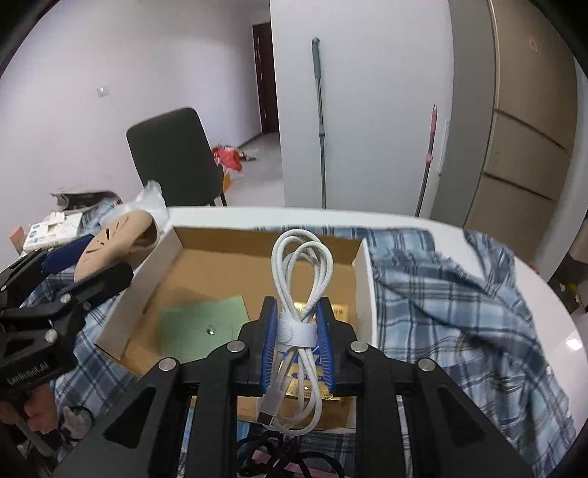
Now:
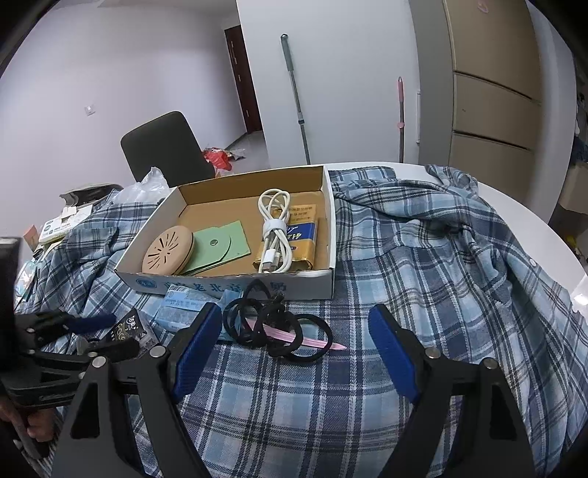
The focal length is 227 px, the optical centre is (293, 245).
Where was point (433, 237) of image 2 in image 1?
[467, 346]
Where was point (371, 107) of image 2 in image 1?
[398, 130]
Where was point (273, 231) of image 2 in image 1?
[296, 348]
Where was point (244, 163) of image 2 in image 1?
[256, 165]
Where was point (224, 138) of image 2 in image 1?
[238, 136]
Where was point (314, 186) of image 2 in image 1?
[346, 258]
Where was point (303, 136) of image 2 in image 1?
[321, 150]
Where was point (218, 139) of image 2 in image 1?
[232, 136]
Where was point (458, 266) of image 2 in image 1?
[485, 390]
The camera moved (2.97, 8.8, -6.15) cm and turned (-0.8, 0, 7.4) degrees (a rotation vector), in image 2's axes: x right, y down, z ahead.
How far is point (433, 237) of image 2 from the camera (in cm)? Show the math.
Same point in image 1: (467, 346)
Lens distortion: too large to triangulate
Depth ≈ 22.4 cm
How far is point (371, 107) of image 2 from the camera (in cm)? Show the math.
Same point in image 1: (398, 130)
Lens distortion: too large to triangulate
Depth ≈ 104.5 cm
